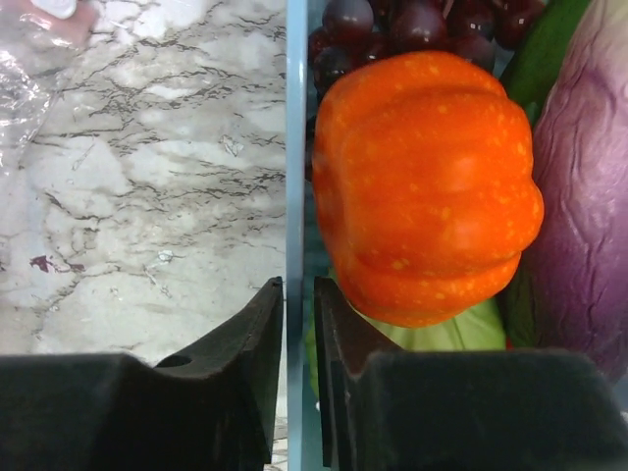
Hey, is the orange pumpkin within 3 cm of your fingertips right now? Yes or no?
no
